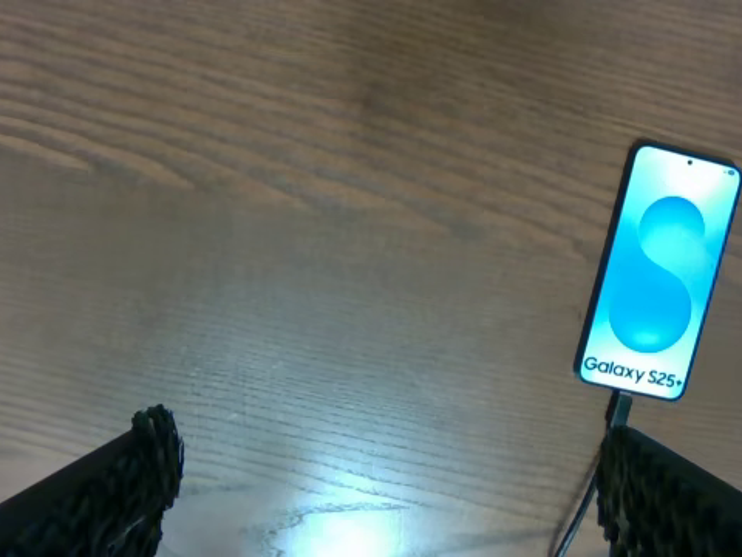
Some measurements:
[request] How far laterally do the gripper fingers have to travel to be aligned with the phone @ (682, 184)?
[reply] Roughly 186 millimetres right for the phone @ (682, 184).
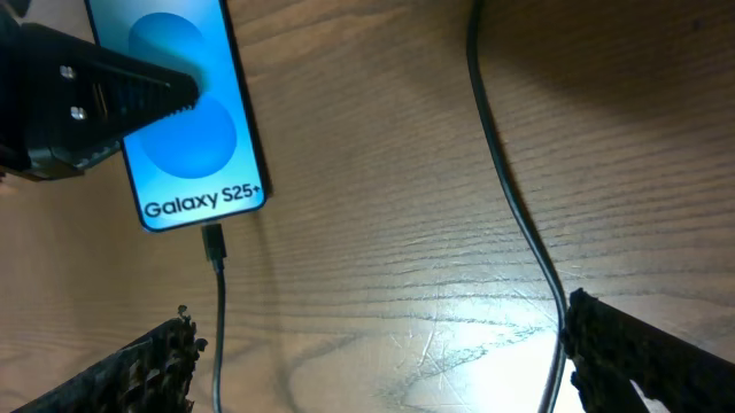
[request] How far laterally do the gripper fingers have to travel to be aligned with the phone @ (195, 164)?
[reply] Roughly 108 millimetres left for the phone @ (195, 164).
